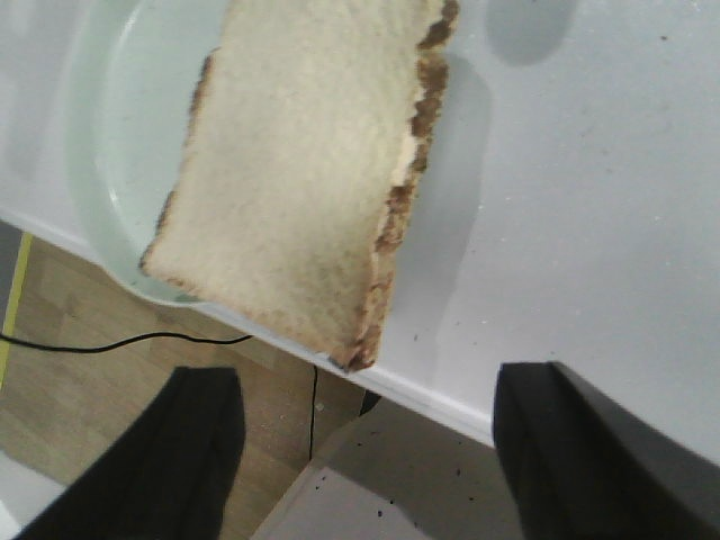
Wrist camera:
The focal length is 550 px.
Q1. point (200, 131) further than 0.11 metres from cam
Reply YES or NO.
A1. YES.

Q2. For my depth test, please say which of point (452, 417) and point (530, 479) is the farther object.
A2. Point (452, 417).

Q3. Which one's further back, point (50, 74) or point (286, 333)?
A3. Point (50, 74).

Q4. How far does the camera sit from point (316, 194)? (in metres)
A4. 0.192 metres.

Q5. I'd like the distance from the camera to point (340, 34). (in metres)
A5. 0.190 metres.

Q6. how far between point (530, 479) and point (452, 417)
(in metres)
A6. 0.117 metres.

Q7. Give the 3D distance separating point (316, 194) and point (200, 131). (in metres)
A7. 0.063 metres.

